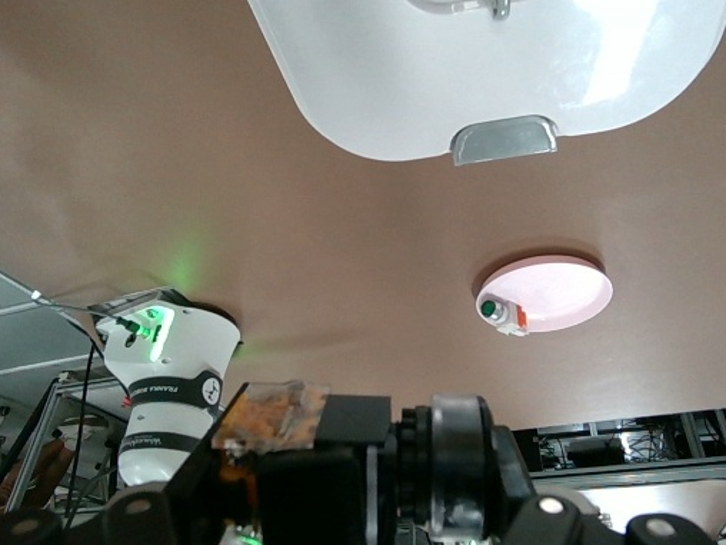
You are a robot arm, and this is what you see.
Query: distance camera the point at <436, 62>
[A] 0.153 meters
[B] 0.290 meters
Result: B
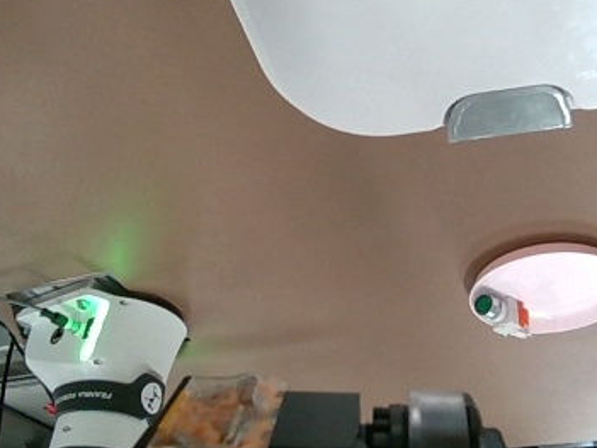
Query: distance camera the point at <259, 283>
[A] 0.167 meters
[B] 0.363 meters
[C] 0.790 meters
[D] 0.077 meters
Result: C
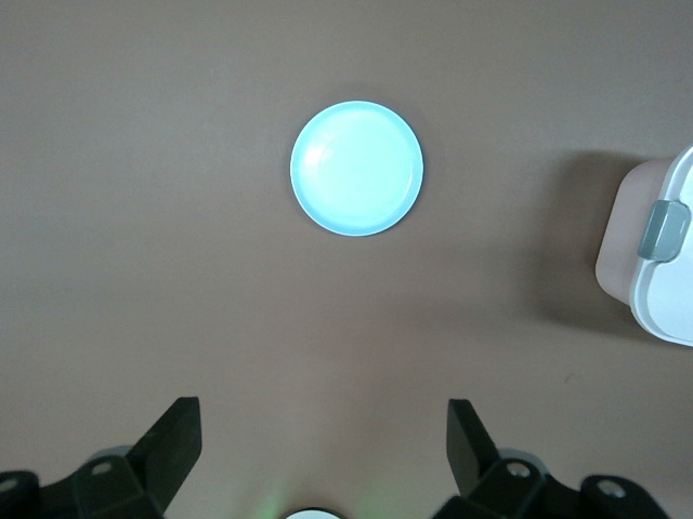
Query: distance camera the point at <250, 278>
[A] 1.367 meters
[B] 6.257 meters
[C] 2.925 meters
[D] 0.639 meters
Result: D
